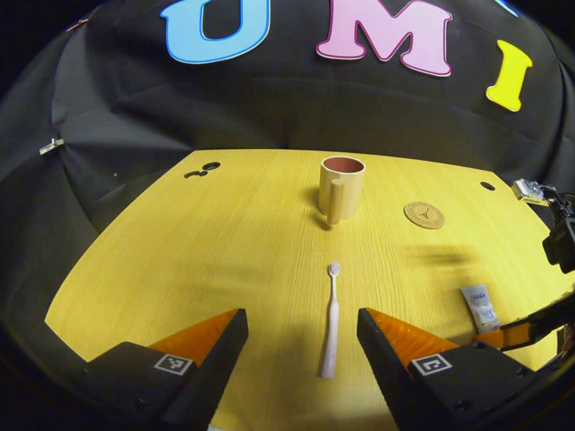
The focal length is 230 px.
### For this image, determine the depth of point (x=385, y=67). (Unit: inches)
Its depth is about 15.4 inches.

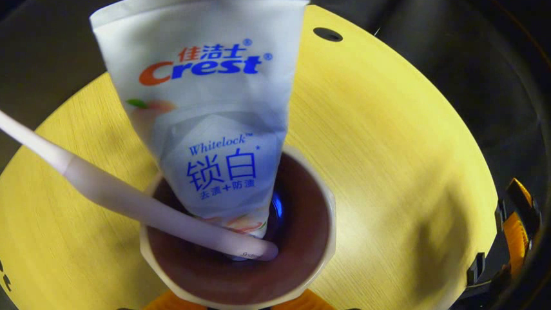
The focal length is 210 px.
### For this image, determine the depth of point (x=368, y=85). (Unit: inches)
Its depth is about 10.3 inches.

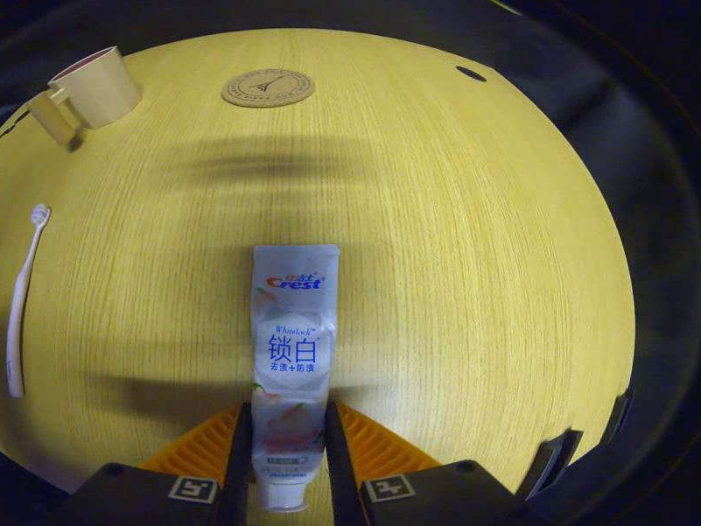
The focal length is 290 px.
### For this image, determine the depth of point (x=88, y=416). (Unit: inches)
Its depth is about 3.6 inches.

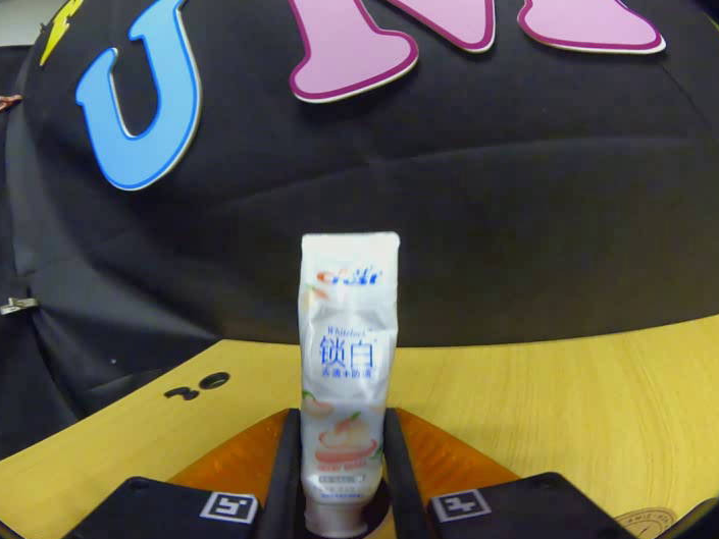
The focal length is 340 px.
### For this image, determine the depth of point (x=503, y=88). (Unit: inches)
Its depth is about 8.3 inches.

